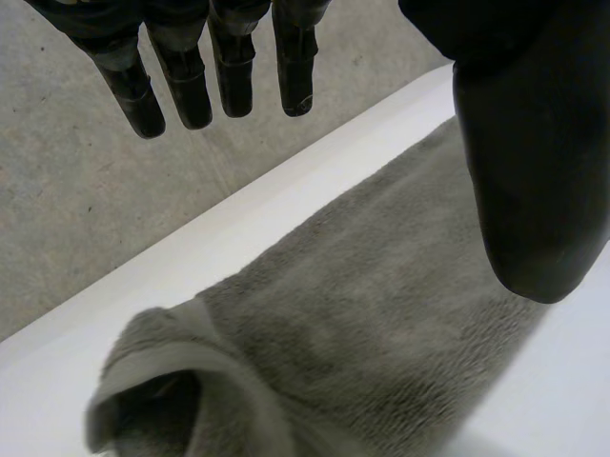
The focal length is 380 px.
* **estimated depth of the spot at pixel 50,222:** 21.4 in.
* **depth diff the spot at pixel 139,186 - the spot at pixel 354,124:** -7.0 in.
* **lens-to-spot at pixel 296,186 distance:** 22.8 in.
